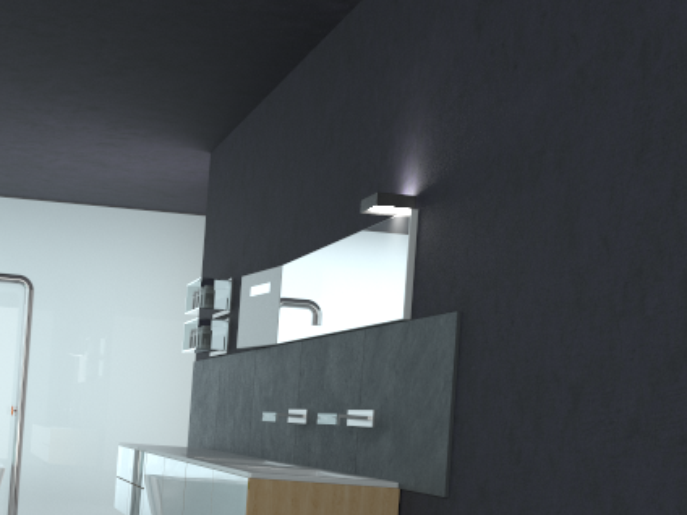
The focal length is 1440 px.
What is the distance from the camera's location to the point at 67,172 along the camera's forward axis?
14780mm

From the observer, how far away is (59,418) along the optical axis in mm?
16489

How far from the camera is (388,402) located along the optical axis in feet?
23.4

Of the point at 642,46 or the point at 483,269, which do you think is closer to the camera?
the point at 642,46

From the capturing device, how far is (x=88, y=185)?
15.5 meters

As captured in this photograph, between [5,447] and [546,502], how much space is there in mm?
12078

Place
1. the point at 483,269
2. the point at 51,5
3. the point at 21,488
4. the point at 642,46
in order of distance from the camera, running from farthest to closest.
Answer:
the point at 21,488, the point at 51,5, the point at 483,269, the point at 642,46

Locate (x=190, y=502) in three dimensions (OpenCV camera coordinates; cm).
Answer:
(-87, 141, 818)

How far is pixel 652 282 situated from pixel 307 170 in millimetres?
4980

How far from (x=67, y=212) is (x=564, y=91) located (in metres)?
12.0

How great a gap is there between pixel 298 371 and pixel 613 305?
4.32 metres

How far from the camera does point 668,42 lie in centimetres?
475

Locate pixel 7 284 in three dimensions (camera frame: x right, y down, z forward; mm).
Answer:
(-3908, 291, 16494)

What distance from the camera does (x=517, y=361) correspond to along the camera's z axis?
18.5ft

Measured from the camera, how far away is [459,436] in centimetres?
617

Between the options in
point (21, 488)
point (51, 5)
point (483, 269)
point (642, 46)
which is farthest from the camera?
point (21, 488)

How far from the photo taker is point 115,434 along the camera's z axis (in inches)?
655

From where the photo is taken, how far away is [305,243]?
9.29 meters

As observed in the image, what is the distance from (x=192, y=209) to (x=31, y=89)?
584cm

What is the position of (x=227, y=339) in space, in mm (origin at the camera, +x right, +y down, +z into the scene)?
(-929, 655, 11569)

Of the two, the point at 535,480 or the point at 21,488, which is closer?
the point at 535,480

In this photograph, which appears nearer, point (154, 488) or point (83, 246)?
point (154, 488)

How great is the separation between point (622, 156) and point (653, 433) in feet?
3.20
